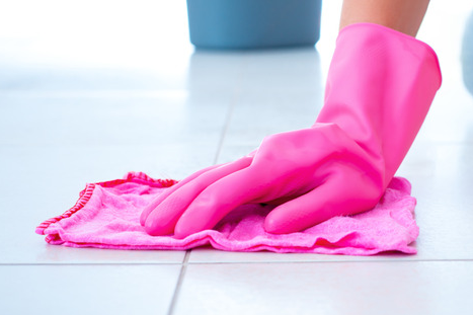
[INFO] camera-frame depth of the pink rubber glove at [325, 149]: 88.9 centimeters
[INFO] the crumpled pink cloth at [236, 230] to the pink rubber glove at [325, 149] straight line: 9.1 centimeters
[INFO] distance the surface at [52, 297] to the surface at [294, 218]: 18.6 centimeters
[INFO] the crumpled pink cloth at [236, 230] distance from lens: 87.4 centimeters
